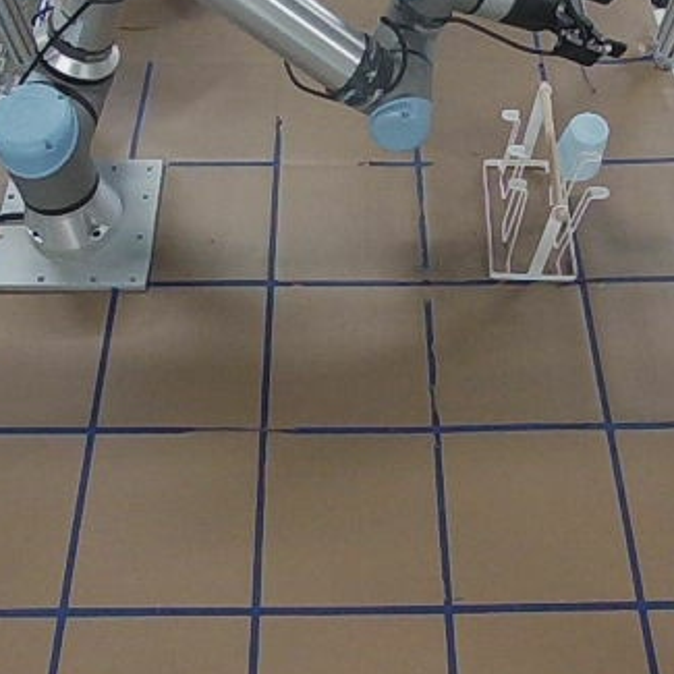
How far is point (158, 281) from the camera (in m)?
1.185
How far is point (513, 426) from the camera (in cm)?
106.1
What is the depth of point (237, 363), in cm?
111.3
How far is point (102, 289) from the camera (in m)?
1.179
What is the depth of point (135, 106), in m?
1.364
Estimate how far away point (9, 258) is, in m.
1.185
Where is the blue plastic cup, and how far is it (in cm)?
(581, 144), 112.1 cm
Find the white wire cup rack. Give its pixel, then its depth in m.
(529, 222), 1.219 m
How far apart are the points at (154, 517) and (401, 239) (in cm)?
55.9
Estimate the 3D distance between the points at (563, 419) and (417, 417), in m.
0.201
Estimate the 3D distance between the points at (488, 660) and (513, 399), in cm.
34.5
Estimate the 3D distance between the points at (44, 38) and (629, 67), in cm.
99.9
